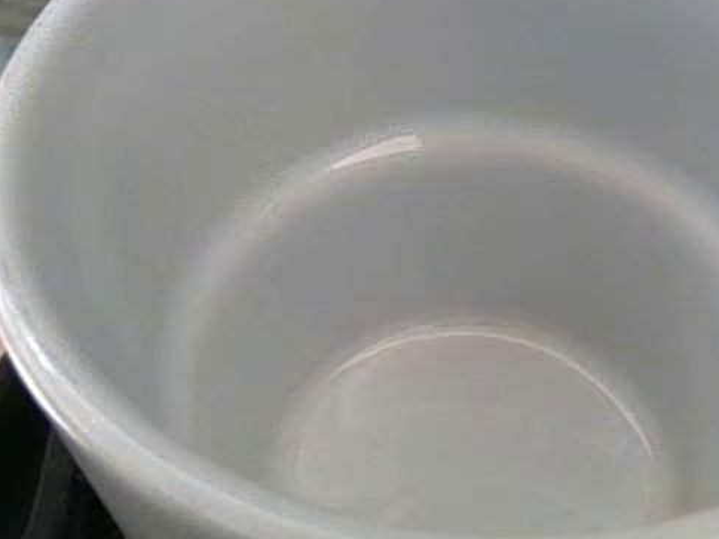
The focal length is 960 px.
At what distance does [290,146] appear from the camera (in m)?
0.117

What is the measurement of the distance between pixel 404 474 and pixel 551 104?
0.162 feet

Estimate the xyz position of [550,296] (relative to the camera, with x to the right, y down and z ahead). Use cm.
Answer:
(2.6, 0.4, 12.8)

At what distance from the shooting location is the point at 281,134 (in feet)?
0.381

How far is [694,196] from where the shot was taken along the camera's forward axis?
0.378 feet

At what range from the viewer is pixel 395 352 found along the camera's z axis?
0.131 m

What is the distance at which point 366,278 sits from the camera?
5.03 inches

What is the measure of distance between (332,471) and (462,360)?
2.3cm

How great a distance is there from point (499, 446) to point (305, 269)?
33 millimetres

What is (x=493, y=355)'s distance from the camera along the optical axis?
0.427ft

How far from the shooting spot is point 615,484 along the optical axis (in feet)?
0.386

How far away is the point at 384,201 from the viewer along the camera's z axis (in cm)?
12.5

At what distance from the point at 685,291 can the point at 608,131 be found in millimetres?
22

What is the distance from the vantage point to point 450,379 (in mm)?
128

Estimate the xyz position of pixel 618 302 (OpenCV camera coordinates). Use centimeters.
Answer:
(3.4, 0.4, 12.4)

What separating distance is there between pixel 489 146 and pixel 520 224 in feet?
0.037

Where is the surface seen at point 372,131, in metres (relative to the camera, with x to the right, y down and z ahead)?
(0.002, -0.017, 0.122)

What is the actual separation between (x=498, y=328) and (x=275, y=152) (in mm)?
40
